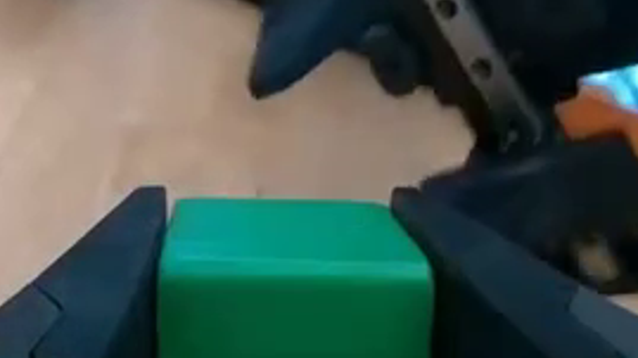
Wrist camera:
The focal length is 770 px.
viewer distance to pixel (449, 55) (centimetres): 22.8
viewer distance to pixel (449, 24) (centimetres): 21.8
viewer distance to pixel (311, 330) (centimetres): 8.3
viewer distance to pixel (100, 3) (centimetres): 45.4
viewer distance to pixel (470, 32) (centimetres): 21.7
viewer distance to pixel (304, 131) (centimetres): 47.3
